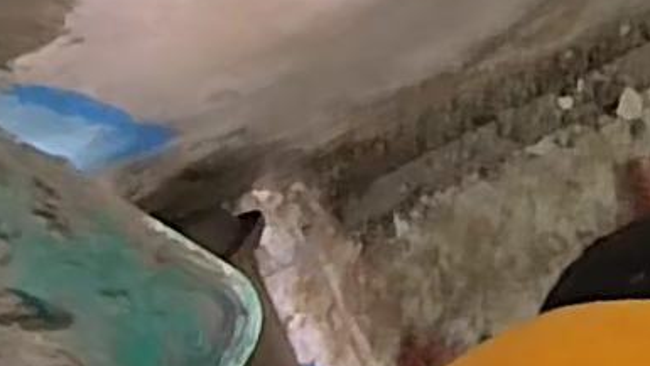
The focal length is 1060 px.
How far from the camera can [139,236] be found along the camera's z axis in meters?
0.365

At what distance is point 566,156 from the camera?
4.416 ft

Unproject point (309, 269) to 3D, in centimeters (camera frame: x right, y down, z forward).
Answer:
(-2.0, 11.3, 138.8)

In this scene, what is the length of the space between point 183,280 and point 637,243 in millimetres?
231

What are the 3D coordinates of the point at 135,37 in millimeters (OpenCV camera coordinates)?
(-98, -75, 548)

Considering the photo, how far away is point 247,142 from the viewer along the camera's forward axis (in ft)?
3.309

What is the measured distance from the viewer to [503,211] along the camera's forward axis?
1.358 m

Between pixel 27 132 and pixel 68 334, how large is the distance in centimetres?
28.9

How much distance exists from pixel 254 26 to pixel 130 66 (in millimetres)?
78

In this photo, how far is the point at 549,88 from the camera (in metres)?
1.339

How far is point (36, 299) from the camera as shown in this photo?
39.6 cm

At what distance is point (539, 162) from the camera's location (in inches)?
53.08

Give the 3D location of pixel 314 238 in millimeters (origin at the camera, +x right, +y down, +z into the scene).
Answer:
(-14, 73, 1386)

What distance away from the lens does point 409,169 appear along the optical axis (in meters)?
1.366

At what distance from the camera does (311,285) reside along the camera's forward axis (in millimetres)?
1386
